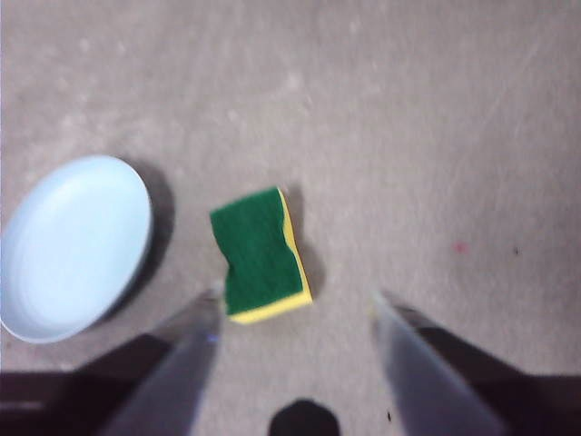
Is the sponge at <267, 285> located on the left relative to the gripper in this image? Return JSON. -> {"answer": true}
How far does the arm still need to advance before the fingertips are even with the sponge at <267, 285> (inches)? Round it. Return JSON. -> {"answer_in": 6}
